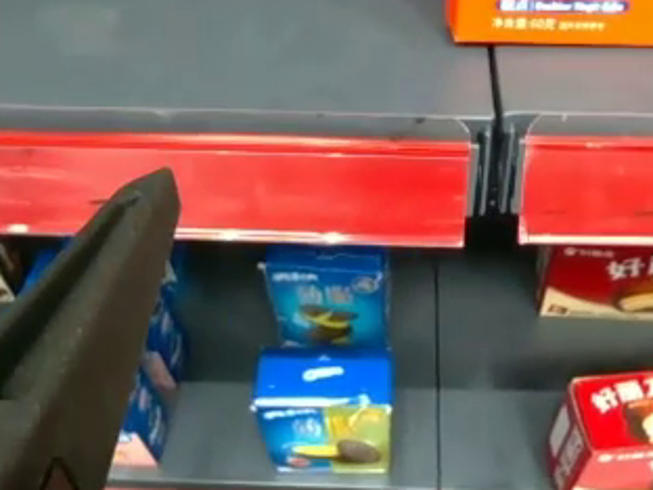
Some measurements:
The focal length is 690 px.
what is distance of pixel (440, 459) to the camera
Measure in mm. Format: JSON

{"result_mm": 585}

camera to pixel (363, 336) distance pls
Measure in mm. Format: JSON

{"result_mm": 629}

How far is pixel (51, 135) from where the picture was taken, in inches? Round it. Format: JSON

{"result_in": 10}

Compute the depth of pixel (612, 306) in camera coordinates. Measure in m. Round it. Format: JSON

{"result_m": 0.63}

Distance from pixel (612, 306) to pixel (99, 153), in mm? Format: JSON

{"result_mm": 523}

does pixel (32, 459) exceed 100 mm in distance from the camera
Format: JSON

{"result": false}

